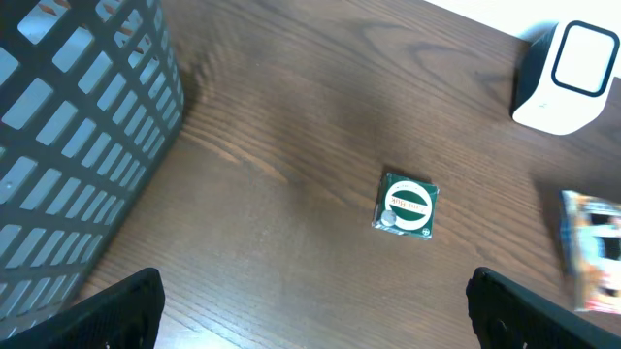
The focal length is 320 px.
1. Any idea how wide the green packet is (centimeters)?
6.4 centimeters
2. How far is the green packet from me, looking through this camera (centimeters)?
35.9 centimeters
